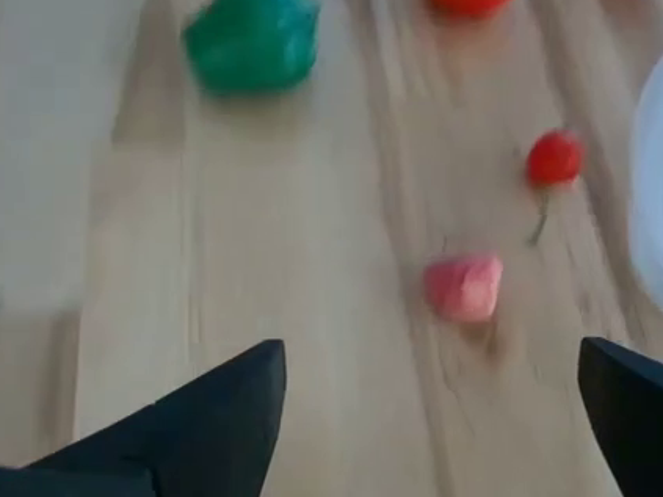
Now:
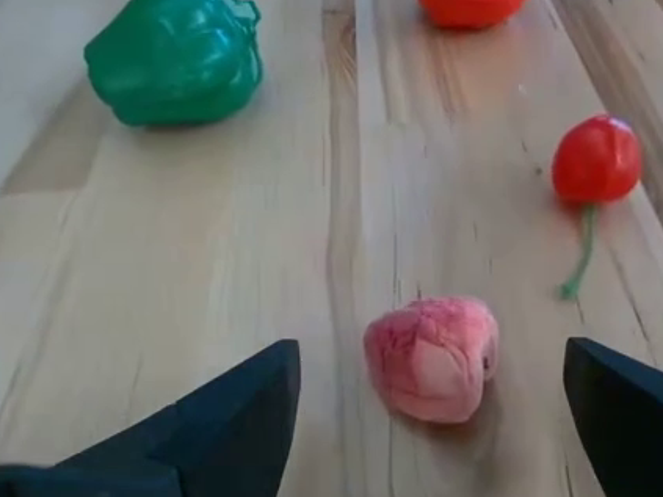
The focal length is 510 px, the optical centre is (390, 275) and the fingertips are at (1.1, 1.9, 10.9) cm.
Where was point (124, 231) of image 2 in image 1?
[233, 187]
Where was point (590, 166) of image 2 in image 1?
[551, 167]
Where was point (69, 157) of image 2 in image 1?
[161, 113]
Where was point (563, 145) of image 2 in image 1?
[535, 147]
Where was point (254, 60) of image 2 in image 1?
[312, 44]
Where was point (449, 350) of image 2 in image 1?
[481, 285]
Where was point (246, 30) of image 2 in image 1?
[310, 20]
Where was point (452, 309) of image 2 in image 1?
[483, 263]
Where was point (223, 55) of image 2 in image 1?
[294, 45]
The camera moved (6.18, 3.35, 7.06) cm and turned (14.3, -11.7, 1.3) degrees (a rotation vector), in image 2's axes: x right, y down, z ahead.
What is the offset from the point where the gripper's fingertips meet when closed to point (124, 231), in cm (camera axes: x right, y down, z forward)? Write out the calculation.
Same point in image 1: (233, 187)
Lens distortion: small
Without the rotation = (233, 187) rotated by (-14.3, 11.7, -1.3) degrees = (343, 319)
Parallax in x = 343 - 124 = 219 px
Pixels from centre = 343 - 390 = -47 px
Depth = (focal length * move right - pixels from centre * move ahead) / parallax = (510 * 6.18 - (-47) * 7.06) / 219 = (3151.8 - (-331.82)) / 219 = 3483.62 / 219 = 15.9 cm
Right of the camera = (x - centre x) * depth / focal length = (124 - 390) * 15.9 / 510 = -8.3 cm
Down from the camera = (y - centre y) * depth / focal length = (231 - 275) * 15.9 / 510 = -1.4 cm
From the fingertips = (right, down, depth) - fingertips = (-8.3, -1.4, 15.9) - (1.1, 1.9, 10.9) = (-9.4, -3.3, 5.0) cm
Between the fingers? no
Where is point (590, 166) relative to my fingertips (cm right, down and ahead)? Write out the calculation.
Same point in image 1: (551, 167)
Lens distortion: small
Without the rotation = (551, 167) rotated by (-14.3, 11.7, -1.3) degrees = (669, 287)
Parallax in y = 287 - 166 = 121 px
Pixels from centre = 287 - 275 = 12 px
Depth = (focal length * move down - pixels from centre * move ahead) / parallax = (510 * 3.35 - 12 * 7.06) / 121 = (1708.5 - 84.72) / 121 = 1623.78 / 121 = 13.4 cm
Right of the camera = (x - centre x) * depth / focal length = (590 - 390) * 13.4 / 510 = 5.3 cm
Down from the camera = (y - centre y) * depth / focal length = (166 - 275) * 13.4 / 510 = -2.9 cm
From the fingertips = (right, down, depth) - fingertips = (5.3, -2.9, 13.4) - (1.1, 1.9, 10.9) = (4.2, -4.8, 2.5) cm
Between the fingers? no
